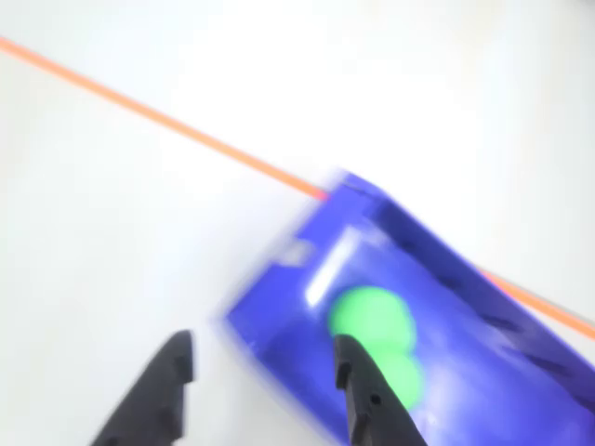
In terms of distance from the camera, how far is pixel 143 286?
235 mm

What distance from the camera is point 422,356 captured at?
0.700 feet

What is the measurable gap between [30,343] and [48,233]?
0.264 ft

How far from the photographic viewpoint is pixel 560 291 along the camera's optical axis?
224mm

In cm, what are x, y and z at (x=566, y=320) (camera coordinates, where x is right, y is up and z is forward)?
(20.2, -5.2, 21.9)

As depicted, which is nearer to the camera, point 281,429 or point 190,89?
point 281,429

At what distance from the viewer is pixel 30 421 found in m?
0.203

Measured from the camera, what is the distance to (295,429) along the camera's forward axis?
202 millimetres

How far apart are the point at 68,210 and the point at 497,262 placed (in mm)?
323

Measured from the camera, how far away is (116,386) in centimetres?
21.1

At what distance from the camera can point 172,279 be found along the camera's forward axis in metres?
0.237

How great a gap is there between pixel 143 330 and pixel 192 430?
0.073 metres

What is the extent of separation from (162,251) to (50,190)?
105 millimetres

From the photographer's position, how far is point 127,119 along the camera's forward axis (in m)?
0.273

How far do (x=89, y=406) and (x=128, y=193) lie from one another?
15.2 centimetres

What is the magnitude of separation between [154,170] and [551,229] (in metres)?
0.305

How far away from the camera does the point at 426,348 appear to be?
215mm

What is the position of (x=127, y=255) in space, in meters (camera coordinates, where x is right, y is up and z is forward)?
(-0.108, -0.009, 0.242)

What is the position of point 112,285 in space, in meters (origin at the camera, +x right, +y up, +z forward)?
(-0.115, -0.030, 0.235)
